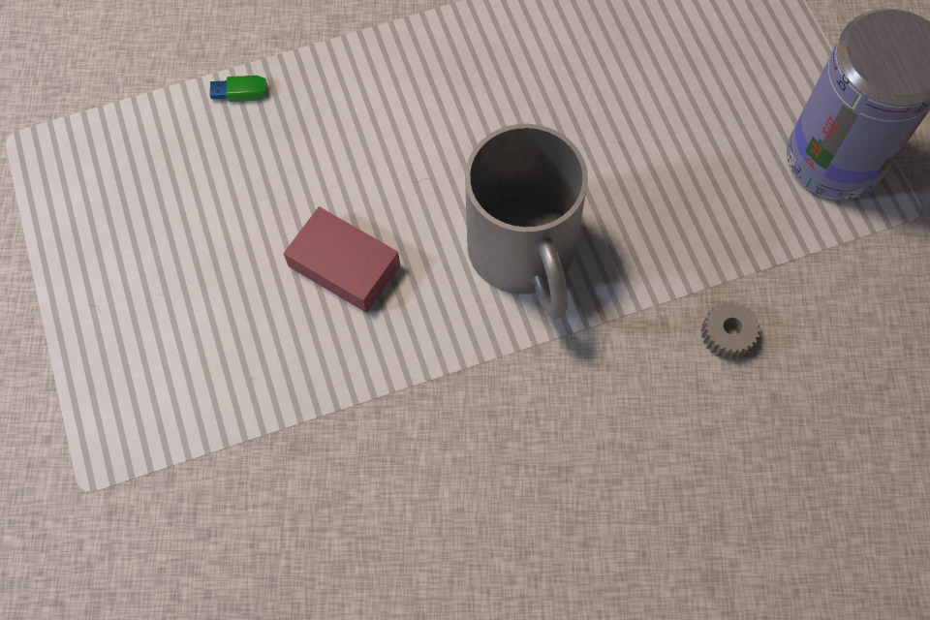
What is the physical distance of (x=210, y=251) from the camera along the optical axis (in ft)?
2.342

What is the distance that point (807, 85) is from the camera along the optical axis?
754 millimetres

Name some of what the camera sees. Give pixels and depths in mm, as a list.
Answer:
- mug (525, 195): 717 mm
- block (342, 259): 687 mm

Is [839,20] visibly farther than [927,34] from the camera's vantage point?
Yes

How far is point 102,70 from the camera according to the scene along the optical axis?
0.770 metres

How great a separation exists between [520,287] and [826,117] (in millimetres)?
212

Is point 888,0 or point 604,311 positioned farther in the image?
point 888,0

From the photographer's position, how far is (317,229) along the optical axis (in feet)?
2.282

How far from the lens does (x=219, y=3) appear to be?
0.790 meters

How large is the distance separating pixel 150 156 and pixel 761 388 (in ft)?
1.423

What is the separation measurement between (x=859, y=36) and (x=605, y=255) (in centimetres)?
20.0

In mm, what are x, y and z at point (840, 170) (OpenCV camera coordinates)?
(237, -88, 685)

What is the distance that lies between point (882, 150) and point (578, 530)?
294 millimetres

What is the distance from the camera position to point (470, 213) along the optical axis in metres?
0.641

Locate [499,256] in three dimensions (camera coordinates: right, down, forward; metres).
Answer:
(0.021, -0.032, 0.654)

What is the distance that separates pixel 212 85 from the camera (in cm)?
75.4

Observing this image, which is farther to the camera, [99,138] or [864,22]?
[99,138]

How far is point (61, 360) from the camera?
2.252 feet
